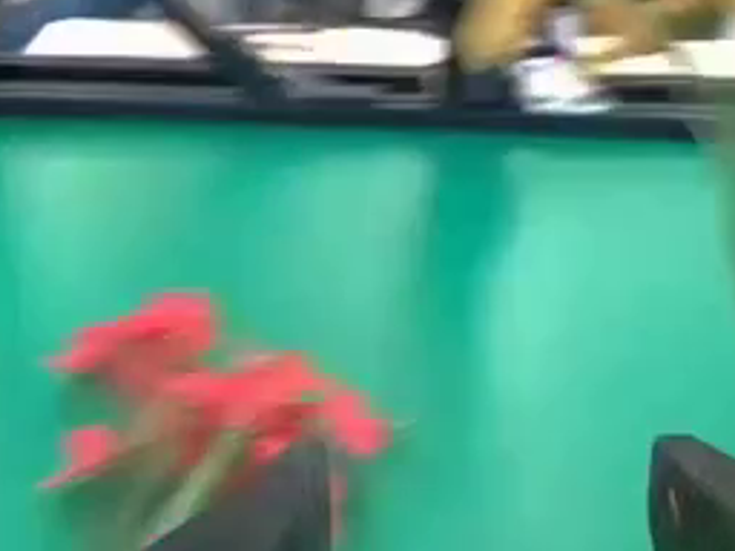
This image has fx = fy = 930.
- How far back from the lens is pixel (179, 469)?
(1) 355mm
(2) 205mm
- 1
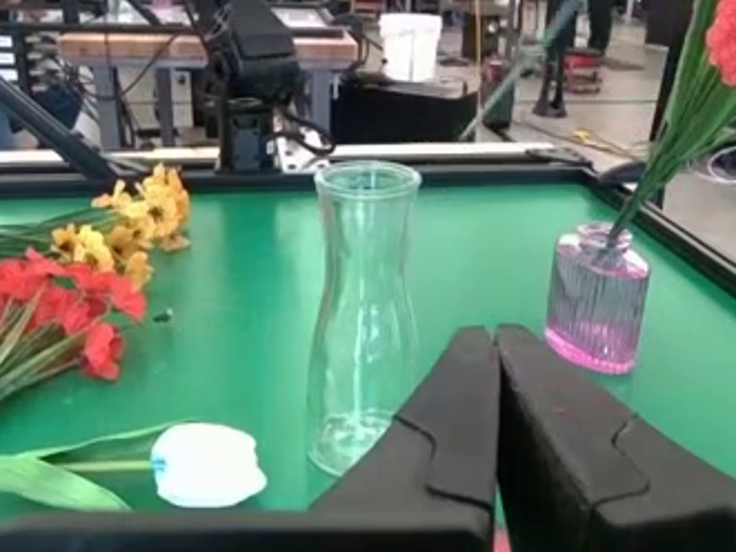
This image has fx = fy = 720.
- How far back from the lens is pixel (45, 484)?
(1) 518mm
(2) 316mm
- 2
